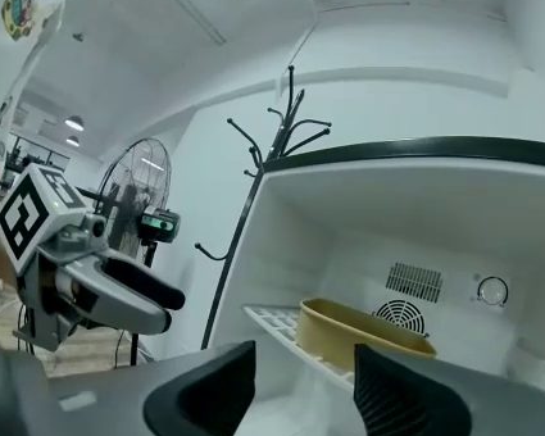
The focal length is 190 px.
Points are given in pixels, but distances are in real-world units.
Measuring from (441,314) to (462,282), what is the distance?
5.6cm

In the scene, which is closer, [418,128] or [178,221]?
[418,128]

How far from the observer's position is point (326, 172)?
193mm

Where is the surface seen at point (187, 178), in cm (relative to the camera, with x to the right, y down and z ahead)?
(-61.7, -29.3, 140.1)

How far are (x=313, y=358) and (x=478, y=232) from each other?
22.0cm

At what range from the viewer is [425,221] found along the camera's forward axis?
17.8 centimetres

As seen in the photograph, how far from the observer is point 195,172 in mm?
1358

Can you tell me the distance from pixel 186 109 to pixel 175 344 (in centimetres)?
198.0

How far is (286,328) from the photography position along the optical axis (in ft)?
0.749

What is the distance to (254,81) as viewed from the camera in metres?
1.294

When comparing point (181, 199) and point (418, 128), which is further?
point (181, 199)

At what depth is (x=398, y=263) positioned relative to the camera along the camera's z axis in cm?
27.0

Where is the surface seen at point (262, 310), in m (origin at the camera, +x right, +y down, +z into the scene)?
(-0.019, 0.139, 0.272)

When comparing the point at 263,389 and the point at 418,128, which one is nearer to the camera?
the point at 263,389

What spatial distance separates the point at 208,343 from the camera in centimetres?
24.6

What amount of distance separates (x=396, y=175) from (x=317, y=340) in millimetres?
177

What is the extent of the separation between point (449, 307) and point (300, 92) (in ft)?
2.700

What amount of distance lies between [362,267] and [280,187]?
204 mm

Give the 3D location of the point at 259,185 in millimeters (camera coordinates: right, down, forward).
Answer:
(-19, -47, 282)

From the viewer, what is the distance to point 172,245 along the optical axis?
1259 mm

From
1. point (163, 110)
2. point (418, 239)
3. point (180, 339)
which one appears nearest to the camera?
point (418, 239)

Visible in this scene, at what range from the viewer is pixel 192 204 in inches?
48.79

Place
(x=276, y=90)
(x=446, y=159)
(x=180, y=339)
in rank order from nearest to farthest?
(x=446, y=159) < (x=180, y=339) < (x=276, y=90)
